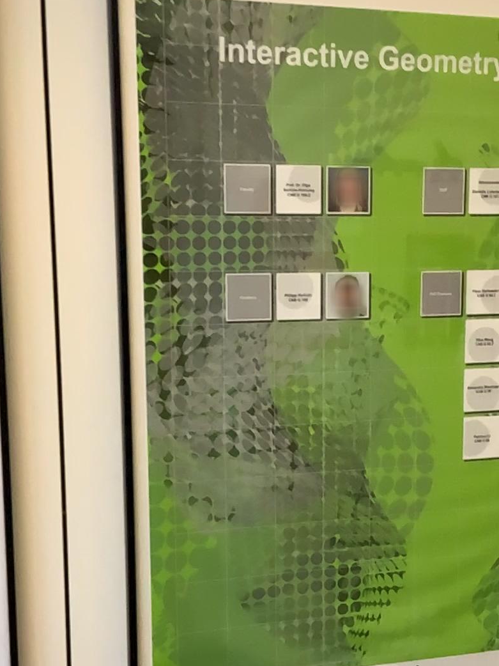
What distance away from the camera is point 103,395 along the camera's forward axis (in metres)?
1.61

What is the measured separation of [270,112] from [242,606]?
80 cm

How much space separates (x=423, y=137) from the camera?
169cm

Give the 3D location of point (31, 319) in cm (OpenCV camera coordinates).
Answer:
(-33, -2, 157)

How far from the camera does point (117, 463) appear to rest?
5.30ft

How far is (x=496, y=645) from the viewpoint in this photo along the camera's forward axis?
181 centimetres

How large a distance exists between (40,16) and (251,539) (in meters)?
0.87

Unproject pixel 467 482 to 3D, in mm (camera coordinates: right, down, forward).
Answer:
(381, 261, 1762)

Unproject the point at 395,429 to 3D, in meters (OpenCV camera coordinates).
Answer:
(0.25, 0.16, 1.71)

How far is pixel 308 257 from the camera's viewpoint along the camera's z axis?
1.65m

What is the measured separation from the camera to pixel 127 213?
158 centimetres

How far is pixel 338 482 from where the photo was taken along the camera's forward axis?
66.9 inches

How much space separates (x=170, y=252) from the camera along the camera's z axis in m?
1.60

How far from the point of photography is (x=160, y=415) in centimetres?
162
